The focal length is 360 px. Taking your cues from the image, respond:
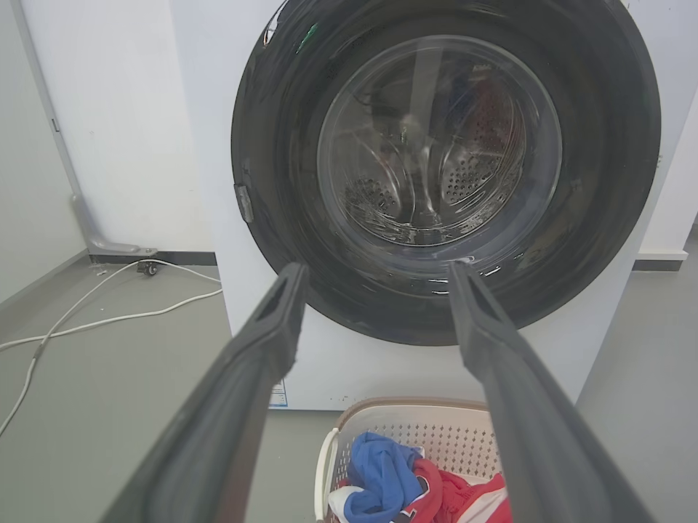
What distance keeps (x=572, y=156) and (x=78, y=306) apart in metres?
1.26

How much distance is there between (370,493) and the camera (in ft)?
1.36

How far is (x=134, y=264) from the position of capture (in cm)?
123.5

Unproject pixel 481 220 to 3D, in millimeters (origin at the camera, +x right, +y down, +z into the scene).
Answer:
(198, -61, 519)

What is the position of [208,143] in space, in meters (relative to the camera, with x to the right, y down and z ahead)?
(-0.173, -0.146, 0.453)

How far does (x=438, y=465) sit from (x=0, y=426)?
831 mm

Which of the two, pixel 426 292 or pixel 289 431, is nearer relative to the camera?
pixel 426 292

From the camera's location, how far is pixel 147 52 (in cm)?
94.5

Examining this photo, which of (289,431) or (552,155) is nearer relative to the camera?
(552,155)

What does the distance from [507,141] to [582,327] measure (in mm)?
325

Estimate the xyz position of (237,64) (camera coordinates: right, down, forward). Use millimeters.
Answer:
(-127, -226, 411)

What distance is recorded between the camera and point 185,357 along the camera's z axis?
875 mm

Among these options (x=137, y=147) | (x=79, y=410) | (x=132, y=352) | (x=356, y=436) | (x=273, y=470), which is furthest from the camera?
(x=137, y=147)

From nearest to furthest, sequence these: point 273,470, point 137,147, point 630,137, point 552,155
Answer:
point 630,137 → point 552,155 → point 273,470 → point 137,147

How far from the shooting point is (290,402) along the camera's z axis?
67.1cm

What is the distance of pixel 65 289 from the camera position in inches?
45.03

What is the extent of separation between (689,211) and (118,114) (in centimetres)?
174.6

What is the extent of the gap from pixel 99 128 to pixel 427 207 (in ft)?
3.40

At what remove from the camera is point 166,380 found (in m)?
0.81

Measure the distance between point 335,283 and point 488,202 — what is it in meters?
0.25

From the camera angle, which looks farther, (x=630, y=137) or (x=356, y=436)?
(x=356, y=436)

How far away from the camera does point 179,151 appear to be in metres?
1.07

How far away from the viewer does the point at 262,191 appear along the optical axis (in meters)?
0.44
